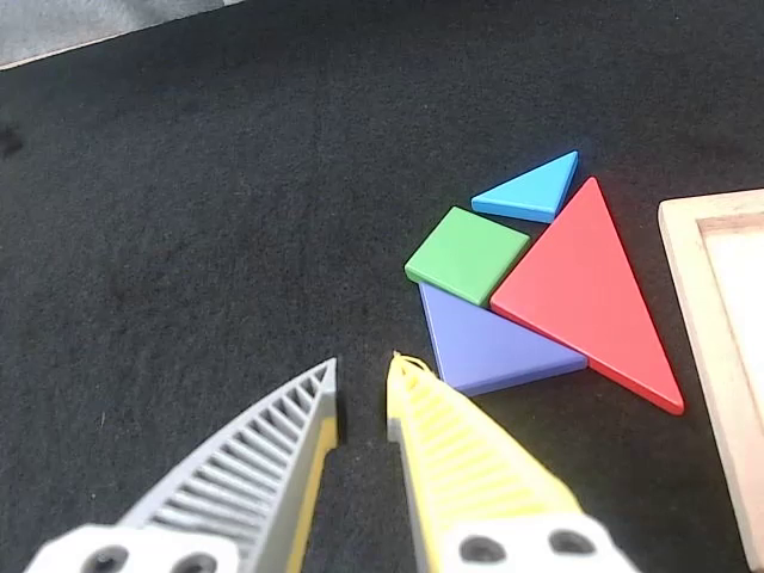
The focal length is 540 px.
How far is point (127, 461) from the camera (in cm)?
21.2
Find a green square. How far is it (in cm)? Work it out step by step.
Location: (470, 251)
Opposite edges: (425, 240), (506, 272)
Size in pixels = √((506 - 425)² + (272 - 240)²) = 87 px
Actual size ≈ 3.4 cm
Depth = focal length · actual size / size in pixels = 540 · 3.4 / 87 = 21.1 cm
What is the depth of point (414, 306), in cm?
21.5
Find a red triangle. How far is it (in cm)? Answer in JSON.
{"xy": [571, 291], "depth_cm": 19.0}
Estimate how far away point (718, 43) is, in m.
0.245
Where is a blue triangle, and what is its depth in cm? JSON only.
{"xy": [531, 196], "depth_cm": 21.8}
